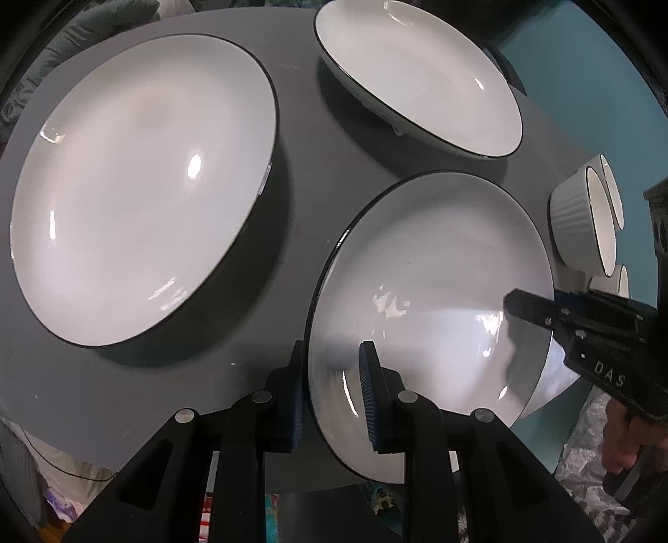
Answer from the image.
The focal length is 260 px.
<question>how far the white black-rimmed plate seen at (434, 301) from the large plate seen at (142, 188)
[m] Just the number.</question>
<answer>0.19</answer>
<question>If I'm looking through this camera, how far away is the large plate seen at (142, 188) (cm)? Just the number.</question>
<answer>12</answer>
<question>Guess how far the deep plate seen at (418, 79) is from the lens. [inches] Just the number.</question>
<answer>6</answer>
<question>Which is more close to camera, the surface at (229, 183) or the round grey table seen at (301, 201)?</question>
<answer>surface at (229, 183)</answer>
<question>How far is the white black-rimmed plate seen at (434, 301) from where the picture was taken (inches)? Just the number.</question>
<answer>6</answer>
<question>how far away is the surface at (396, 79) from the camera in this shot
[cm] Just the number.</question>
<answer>16</answer>
